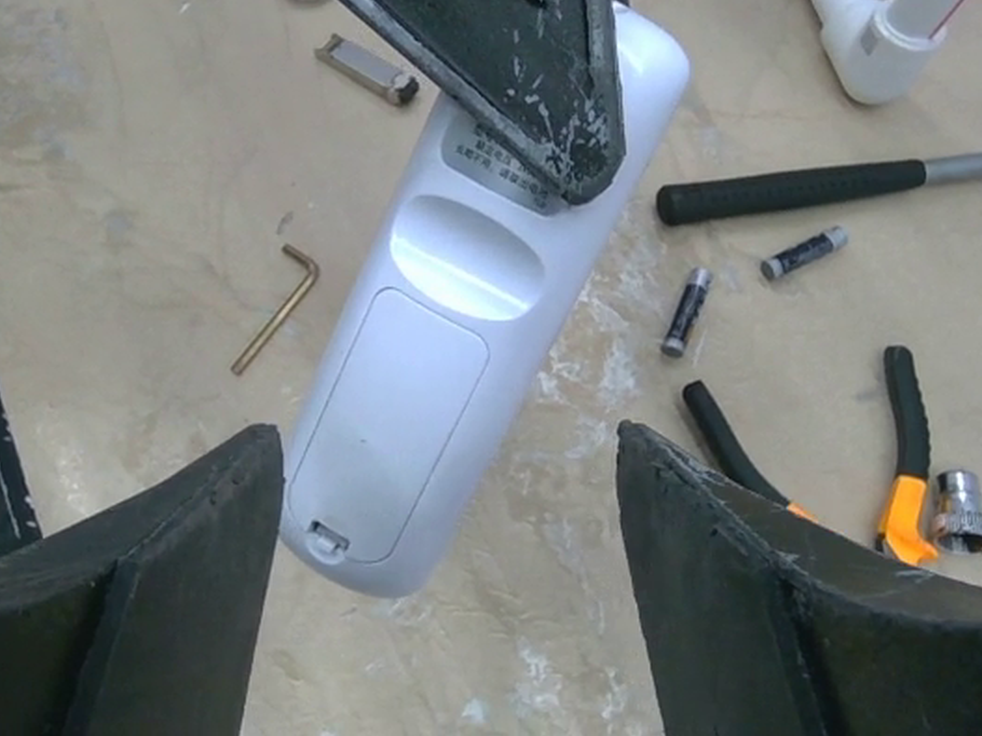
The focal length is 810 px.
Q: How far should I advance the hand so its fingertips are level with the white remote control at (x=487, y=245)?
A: 3.9 centimeters
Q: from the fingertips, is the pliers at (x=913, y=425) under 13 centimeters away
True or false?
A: false
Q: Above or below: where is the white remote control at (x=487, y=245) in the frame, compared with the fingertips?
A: above
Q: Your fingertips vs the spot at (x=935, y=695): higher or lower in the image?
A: higher
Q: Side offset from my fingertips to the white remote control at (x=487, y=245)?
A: right: 0.7 centimeters
